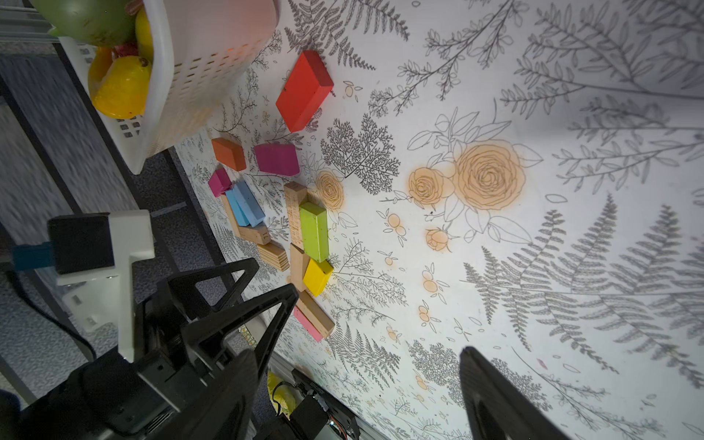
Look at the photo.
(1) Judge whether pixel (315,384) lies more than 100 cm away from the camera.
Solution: no
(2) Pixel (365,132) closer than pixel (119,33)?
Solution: yes
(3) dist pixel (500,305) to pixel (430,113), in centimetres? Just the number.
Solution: 13.5
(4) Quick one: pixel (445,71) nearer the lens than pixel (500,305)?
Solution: yes
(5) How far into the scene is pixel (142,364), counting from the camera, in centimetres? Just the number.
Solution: 15.0
